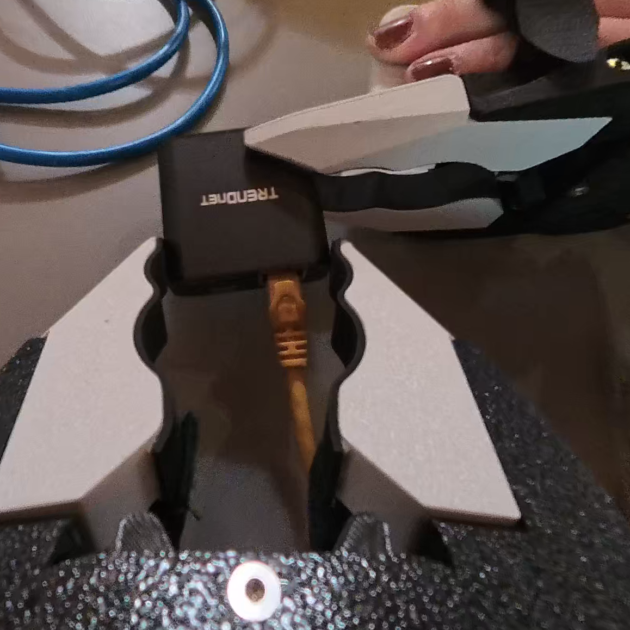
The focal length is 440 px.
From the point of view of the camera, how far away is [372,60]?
9.34 inches

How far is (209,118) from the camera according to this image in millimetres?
194

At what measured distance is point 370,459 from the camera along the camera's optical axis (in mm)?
72

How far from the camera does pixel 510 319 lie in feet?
0.677

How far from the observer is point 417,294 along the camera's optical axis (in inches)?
7.71

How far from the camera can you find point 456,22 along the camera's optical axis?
141mm

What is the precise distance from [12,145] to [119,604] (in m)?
0.167

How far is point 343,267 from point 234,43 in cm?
16.6

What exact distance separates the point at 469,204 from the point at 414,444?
4.84 inches

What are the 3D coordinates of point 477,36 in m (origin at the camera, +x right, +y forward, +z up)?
(0.050, 0.144, 0.090)

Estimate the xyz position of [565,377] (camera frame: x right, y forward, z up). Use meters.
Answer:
(0.102, 0.204, -0.025)

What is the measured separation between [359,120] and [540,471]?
98mm

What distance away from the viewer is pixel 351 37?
0.799ft

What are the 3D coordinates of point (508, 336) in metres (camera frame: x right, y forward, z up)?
(0.080, 0.203, -0.008)

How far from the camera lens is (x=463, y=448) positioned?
0.076 meters

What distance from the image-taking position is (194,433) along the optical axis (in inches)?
5.77
